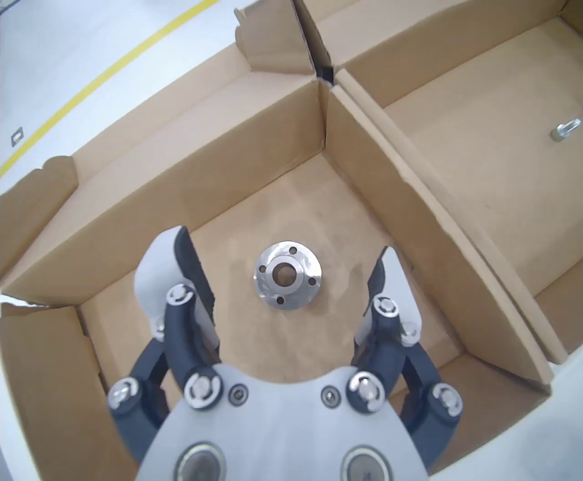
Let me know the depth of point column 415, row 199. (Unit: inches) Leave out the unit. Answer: 4.8
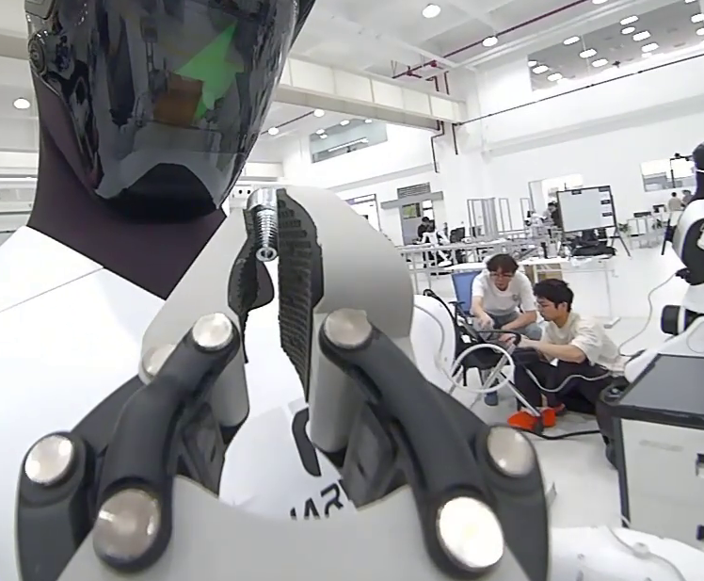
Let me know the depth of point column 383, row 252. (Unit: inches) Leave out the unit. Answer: 4.1
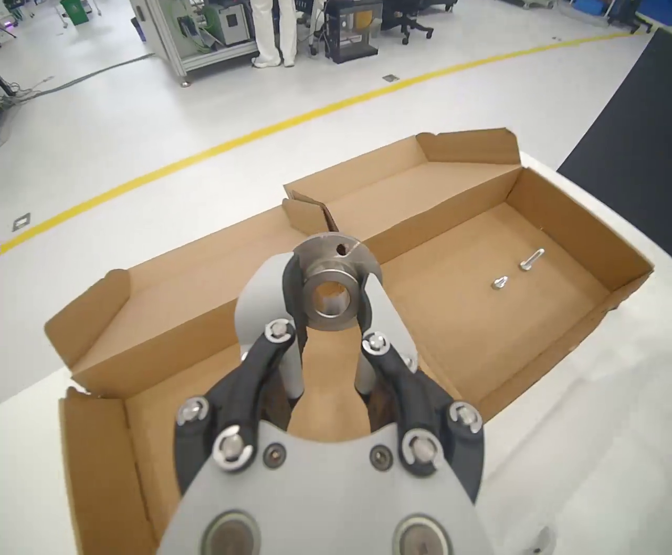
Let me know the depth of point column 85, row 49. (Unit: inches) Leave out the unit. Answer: 113.0
